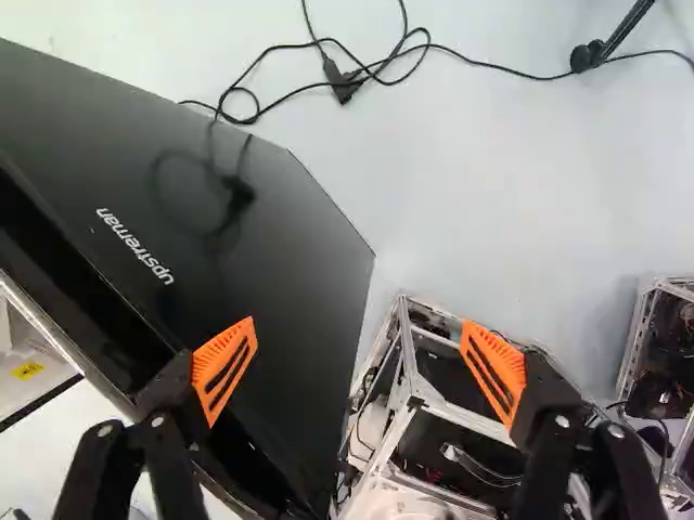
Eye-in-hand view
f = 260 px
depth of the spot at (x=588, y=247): 853 millimeters
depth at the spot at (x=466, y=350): 172 millimeters
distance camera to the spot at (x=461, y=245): 893 millimeters
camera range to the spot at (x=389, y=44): 760 millimeters
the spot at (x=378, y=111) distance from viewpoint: 811 millimeters
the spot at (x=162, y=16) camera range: 796 millimeters
